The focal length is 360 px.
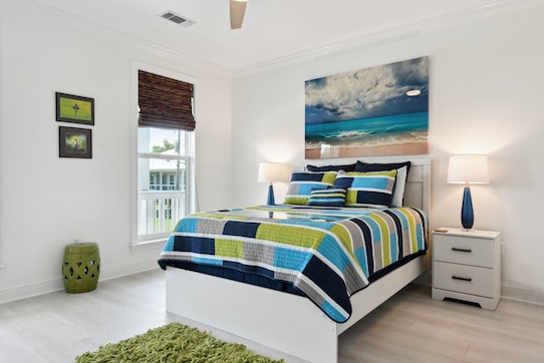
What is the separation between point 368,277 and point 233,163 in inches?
130

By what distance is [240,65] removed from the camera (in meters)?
4.98

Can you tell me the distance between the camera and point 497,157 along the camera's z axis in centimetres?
315

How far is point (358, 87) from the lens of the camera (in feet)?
13.1

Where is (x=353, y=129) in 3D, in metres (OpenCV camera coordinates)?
(0.92, -0.58, 4.04)

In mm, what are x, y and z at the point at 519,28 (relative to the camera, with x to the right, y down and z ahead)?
(2121, -1311, 3069)

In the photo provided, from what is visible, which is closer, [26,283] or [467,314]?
[467,314]

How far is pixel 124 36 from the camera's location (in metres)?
3.89

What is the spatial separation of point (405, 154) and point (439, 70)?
862mm

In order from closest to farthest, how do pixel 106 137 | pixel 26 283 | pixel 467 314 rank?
pixel 467 314 < pixel 26 283 < pixel 106 137

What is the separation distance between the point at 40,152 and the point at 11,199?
46cm

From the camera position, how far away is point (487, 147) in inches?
126

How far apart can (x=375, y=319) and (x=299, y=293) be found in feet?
3.01

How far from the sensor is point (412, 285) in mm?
3476

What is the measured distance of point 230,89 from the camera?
525cm

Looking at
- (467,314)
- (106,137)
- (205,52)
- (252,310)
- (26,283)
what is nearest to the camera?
(252,310)

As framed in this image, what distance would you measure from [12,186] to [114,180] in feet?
3.00

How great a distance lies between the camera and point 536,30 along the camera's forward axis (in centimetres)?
299

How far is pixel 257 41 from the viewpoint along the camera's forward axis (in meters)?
4.09

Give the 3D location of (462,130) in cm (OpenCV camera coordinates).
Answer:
(178, -47, 336)

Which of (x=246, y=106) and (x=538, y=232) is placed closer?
(x=538, y=232)

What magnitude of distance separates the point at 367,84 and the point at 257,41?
1317 millimetres

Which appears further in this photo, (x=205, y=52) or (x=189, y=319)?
(x=205, y=52)
